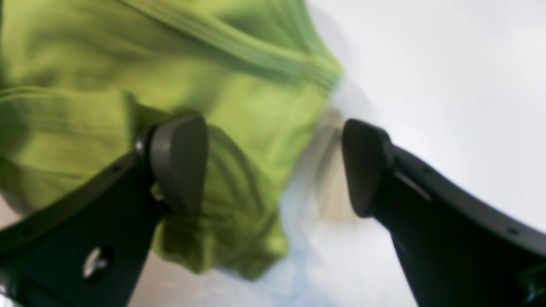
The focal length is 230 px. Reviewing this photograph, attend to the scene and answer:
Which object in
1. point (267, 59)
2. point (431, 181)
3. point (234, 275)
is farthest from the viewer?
point (234, 275)

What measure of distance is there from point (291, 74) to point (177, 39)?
51mm

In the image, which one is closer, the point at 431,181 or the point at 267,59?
the point at 431,181

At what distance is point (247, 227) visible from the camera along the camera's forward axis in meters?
0.104

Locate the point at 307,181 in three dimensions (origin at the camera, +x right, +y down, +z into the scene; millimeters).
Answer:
(19, 16, 131)

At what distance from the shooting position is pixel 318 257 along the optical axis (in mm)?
135

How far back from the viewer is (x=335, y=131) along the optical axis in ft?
0.412

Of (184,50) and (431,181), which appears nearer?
(431,181)

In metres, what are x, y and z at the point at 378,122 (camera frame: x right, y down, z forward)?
(0.055, -0.017, 0.123)

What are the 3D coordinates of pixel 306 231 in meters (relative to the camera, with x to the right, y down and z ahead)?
(0.019, 0.044, 0.134)

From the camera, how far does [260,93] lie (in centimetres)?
10.1

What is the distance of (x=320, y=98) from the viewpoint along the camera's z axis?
0.100 m

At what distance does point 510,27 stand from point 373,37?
6.4cm

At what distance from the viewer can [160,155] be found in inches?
2.78

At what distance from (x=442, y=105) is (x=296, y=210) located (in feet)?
0.309

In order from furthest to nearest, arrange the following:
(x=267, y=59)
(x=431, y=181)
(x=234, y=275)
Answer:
(x=234, y=275) > (x=267, y=59) > (x=431, y=181)

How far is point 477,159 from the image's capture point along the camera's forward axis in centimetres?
12.0

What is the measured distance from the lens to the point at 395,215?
2.80 inches

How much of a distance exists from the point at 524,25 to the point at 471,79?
0.034m

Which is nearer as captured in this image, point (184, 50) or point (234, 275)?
point (184, 50)

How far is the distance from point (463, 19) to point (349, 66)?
5.7 centimetres

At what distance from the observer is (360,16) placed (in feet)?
0.384

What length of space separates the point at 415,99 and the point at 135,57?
13.5 cm
